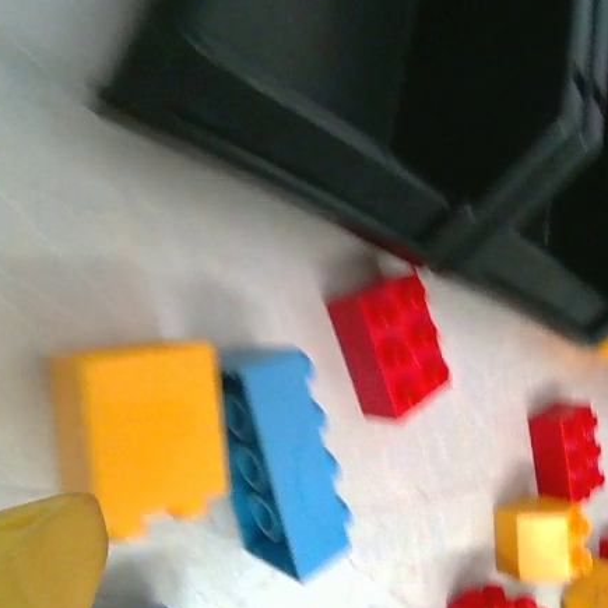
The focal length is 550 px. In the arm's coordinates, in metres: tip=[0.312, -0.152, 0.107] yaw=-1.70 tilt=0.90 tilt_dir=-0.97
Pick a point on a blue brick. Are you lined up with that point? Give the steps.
Blue brick: at (280, 460)
Going straight down, the gripper lands at: (202, 477)
Error right in the image: about 0.023 m
Error up in the image: about 0.001 m
Image right, in the arm's axes = (cos(yaw), sin(yaw)) = (cos(-1.70), sin(-1.70)) = (-0.129, -0.992)
Image up, in the arm's axes = (-sin(yaw), cos(yaw)) = (0.992, -0.129)
Move = error right * image right + error up * image up = 0.023 * (-0.129, -0.992) + 0.001 * (0.992, -0.129) = (-0.002, -0.023) m
Goal = tip + move = (0.312, -0.152) + (-0.002, -0.023) = (0.310, -0.175) m
Length of the move = sqrt((-0.002)^2 + (-0.023)^2) = 0.023 m
Lined up (within 0.02 m)? 0.023 >= 0.02, so no
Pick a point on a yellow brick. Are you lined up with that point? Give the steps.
Yellow brick: at (140, 432)
Going straight down, the gripper lands at: (202, 477)
Error right in the image: about -0.016 m
Error up in the image: about 0.012 m
Image right, in the arm's axes = (cos(yaw), sin(yaw)) = (cos(-1.70), sin(-1.70)) = (-0.129, -0.992)
Image up, in the arm's axes = (-sin(yaw), cos(yaw)) = (0.992, -0.129)
Move = error right * image right + error up * image up = -0.016 * (-0.129, -0.992) + 0.012 * (0.992, -0.129) = (0.014, 0.014) m
Goal = tip + move = (0.312, -0.152) + (0.014, 0.014) = (0.326, -0.138) m
Length of the move = sqrt(0.014^2 + 0.014^2) = 0.01980 m
Lined up (within 0.02 m)? 0.01980 < 0.02, so yes
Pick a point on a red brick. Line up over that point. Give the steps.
Red brick: at (387, 344)
Going straight down, the gripper lands at: (202, 477)
Error right in the image: about 0.075 m
Error up in the image: about 0.035 m
Image right, in the arm's axes = (cos(yaw), sin(yaw)) = (cos(-1.70), sin(-1.70)) = (-0.129, -0.992)
Image up, in the arm's axes = (-sin(yaw), cos(yaw)) = (0.992, -0.129)
Move = error right * image right + error up * image up = 0.075 * (-0.129, -0.992) + 0.035 * (0.992, -0.129) = (0.025, -0.079) m
Goal = tip + move = (0.312, -0.152) + (0.025, -0.079) = (0.337, -0.231) m
Length of the move = sqrt(0.025^2 + (-0.079)^2) = 0.083 m
Already lined up (within 0.02 m)? 0.083 >= 0.02, so no
